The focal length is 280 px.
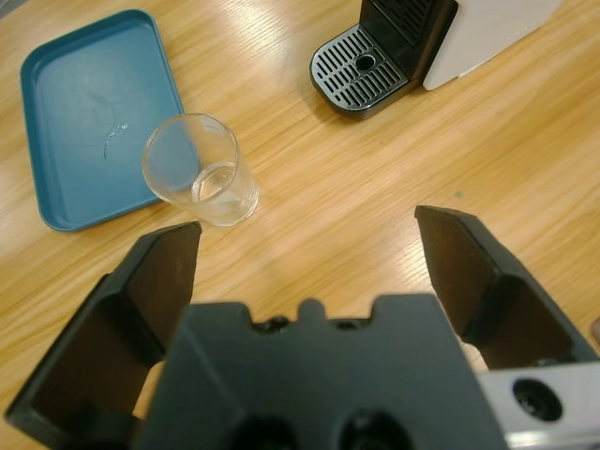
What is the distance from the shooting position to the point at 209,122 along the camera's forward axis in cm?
21.5

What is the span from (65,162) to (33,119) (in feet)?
0.23

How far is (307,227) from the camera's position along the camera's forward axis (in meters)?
0.28

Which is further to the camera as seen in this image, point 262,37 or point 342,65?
point 262,37

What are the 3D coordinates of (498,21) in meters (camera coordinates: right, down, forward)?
(0.167, -0.194, 0.236)

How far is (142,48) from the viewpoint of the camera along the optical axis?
0.32m

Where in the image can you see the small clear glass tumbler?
(201, 172)

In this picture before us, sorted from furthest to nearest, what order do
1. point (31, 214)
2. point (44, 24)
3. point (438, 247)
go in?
point (44, 24) > point (31, 214) > point (438, 247)

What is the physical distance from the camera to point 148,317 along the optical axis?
8.0 centimetres

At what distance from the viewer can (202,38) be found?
317 millimetres

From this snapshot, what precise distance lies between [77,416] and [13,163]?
38.9cm

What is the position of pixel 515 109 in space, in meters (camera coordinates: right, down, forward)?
(0.218, -0.140, 0.288)

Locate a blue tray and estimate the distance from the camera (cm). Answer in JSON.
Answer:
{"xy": [94, 113], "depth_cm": 30.4}

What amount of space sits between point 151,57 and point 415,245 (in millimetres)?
356

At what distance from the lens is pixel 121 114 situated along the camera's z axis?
303mm

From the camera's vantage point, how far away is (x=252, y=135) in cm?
29.5

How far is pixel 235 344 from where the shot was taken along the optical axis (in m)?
0.05

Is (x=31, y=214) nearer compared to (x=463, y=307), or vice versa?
(x=463, y=307)

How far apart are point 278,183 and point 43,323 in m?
0.27
